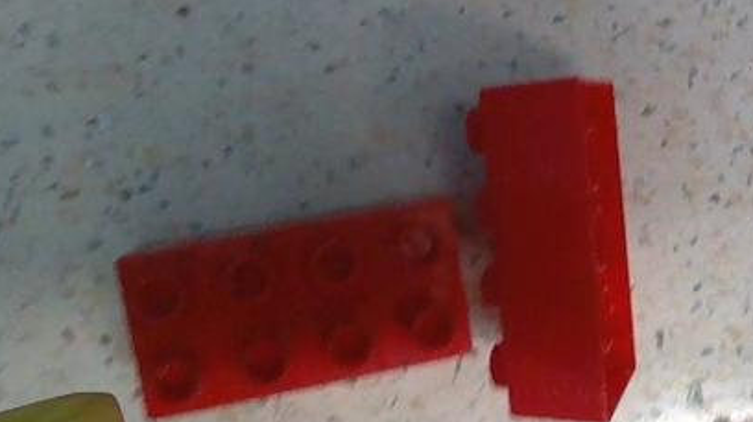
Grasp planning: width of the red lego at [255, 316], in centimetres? Measured across, the red lego at [255, 316] comes to 3.1 centimetres.
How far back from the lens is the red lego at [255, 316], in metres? Along the camera's viewing axis, the red lego at [255, 316] is 0.135 metres out.
